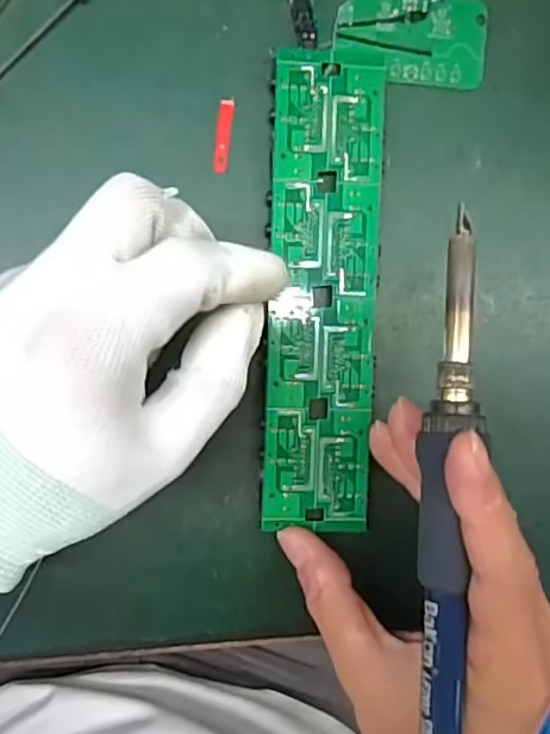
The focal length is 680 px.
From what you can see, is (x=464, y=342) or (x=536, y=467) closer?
(x=464, y=342)

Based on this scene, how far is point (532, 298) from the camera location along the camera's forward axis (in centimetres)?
28.6

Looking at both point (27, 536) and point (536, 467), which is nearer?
point (27, 536)

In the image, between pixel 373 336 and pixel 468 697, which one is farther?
pixel 373 336

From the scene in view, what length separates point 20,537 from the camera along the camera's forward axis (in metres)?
0.205

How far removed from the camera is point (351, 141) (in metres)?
0.264

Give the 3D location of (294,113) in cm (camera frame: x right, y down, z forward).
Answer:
(0.7, -9.6, 26.2)

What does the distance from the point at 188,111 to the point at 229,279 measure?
0.314 ft

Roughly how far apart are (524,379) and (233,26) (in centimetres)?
18.2

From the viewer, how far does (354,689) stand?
0.246 m

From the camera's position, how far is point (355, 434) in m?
0.269

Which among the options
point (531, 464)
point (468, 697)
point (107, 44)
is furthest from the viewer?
point (531, 464)

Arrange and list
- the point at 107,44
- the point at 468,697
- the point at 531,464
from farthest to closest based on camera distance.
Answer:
the point at 531,464, the point at 107,44, the point at 468,697

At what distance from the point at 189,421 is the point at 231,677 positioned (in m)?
0.298

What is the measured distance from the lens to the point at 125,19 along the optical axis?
259 millimetres

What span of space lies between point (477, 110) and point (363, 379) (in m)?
0.116

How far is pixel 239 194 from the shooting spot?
26.4 cm

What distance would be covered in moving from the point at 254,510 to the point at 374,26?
7.65 inches

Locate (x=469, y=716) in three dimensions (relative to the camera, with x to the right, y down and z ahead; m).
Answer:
(0.063, 0.113, 0.221)

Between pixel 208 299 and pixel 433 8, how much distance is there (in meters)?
0.162

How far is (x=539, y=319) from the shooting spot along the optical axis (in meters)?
0.288

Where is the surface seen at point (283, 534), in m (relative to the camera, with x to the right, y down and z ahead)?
(0.003, 0.065, 0.264)

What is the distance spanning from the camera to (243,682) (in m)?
0.441
